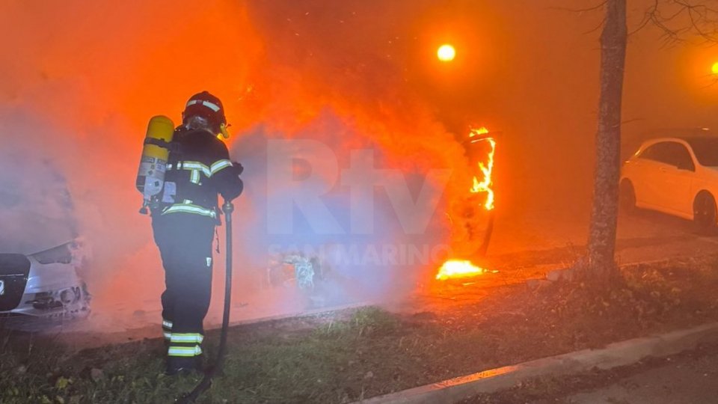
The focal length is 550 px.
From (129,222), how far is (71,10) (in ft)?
9.01

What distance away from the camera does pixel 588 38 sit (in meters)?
11.9

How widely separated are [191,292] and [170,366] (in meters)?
0.52

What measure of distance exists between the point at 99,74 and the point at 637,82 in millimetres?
11583

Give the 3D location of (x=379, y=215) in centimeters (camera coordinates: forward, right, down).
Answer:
(696, 26, 18)

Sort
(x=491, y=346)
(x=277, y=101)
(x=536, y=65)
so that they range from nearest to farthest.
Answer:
(x=491, y=346) < (x=277, y=101) < (x=536, y=65)

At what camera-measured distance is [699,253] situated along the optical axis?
8.05 m

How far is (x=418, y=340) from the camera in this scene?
4672 mm

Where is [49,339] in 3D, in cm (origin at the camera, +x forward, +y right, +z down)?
(443, -250, 111)

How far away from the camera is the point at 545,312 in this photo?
17.5 ft

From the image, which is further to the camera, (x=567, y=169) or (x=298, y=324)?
(x=567, y=169)

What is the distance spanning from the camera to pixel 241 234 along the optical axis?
6695 millimetres

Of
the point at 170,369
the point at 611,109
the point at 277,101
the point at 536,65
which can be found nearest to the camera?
the point at 170,369

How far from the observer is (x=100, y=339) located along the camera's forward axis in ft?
15.1

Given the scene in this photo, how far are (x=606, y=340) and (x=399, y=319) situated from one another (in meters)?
1.85

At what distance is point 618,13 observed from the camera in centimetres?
554

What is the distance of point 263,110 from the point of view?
683 centimetres

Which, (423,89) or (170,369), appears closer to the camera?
(170,369)

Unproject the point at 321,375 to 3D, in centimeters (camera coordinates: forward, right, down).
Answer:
(408, -28, 129)

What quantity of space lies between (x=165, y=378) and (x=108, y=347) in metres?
0.84

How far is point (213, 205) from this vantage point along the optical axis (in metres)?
4.10

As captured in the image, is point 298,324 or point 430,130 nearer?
point 298,324

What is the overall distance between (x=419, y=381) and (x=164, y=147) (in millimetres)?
2497
